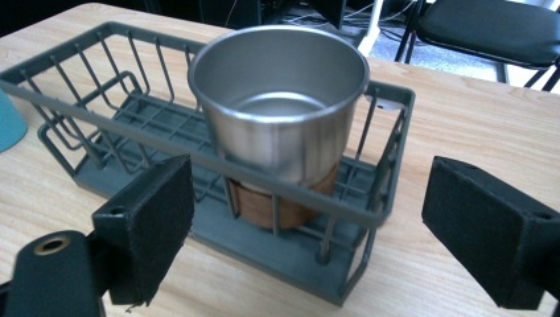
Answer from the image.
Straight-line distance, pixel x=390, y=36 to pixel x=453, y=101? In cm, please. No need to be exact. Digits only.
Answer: 165
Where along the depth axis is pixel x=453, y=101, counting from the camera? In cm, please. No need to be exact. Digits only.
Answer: 33
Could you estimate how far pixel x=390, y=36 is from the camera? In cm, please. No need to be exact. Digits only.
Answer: 175
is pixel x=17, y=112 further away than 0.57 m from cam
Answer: No.
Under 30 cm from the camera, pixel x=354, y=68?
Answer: Yes.
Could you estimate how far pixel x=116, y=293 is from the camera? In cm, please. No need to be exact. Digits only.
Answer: 6
